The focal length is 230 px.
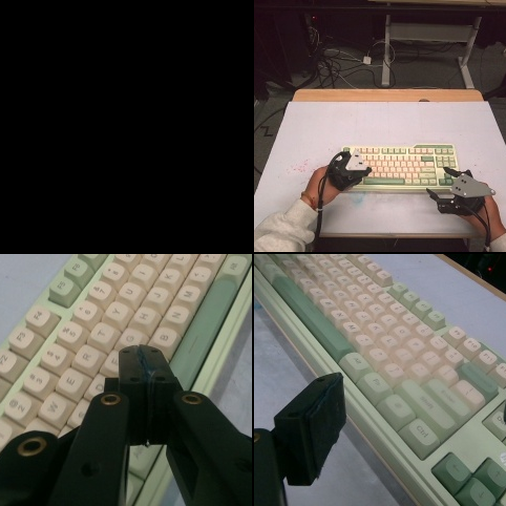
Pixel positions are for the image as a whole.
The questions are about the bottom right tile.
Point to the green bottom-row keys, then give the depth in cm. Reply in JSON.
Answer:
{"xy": [421, 434], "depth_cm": 14.0}

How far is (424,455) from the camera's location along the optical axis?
13.7cm

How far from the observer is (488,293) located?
1.321ft

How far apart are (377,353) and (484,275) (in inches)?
76.04

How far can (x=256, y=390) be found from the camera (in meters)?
0.17

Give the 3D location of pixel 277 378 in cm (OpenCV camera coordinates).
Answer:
(-7.7, -0.1, 18.4)

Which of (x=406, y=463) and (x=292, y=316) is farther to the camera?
(x=292, y=316)

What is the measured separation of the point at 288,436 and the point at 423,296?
31.4cm

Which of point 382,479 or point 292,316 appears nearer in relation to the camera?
point 382,479

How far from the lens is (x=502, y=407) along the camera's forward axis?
0.17 meters

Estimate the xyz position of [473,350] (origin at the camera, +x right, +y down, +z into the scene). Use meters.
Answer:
(0.085, -0.027, 0.200)

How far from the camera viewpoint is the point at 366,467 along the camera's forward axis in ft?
0.49

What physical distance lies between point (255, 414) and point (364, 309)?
13.1 cm

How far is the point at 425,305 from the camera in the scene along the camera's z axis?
0.23m

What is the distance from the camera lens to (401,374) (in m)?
0.17

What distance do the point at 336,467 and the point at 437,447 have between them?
0.07m

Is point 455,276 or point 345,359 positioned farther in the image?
point 455,276

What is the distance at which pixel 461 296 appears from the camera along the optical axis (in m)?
0.37
